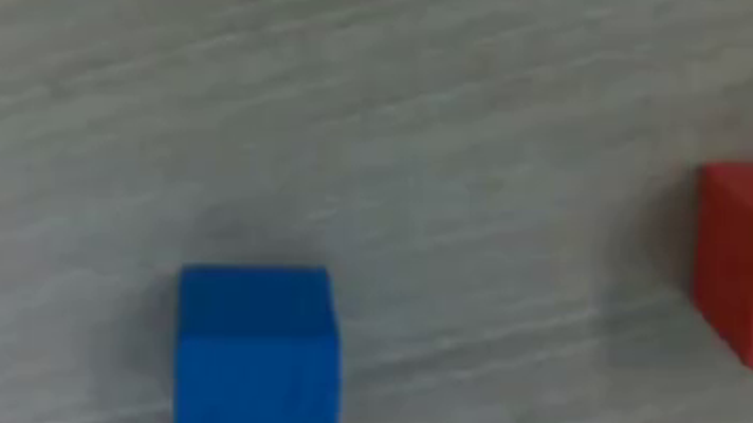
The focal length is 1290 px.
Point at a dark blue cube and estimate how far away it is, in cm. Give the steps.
Pixel: (261, 362)
Endpoints: (176, 376), (339, 376)
Size in pixels = 339 - 176 = 163 px
Real size ≈ 2.5 cm
Distance = focal length × real size / size in pixels = 1290 × 2.5 / 163 = 19.8 cm
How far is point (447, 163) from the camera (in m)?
0.218
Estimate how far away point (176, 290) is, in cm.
22.2
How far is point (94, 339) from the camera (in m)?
0.224
